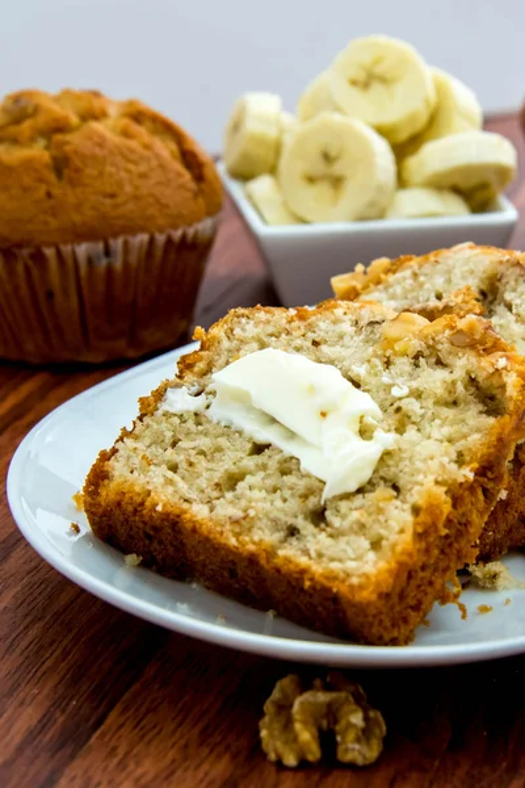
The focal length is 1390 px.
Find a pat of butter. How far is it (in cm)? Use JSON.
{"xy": [301, 414], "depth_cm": 29.0}
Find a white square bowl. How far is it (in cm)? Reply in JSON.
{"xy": [358, 242], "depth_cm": 43.1}
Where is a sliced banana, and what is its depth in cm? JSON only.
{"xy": [336, 170], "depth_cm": 44.0}
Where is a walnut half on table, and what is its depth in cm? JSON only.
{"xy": [318, 717], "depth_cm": 26.1}
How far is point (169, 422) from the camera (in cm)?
30.7
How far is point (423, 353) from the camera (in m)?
0.302
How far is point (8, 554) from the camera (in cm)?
31.8
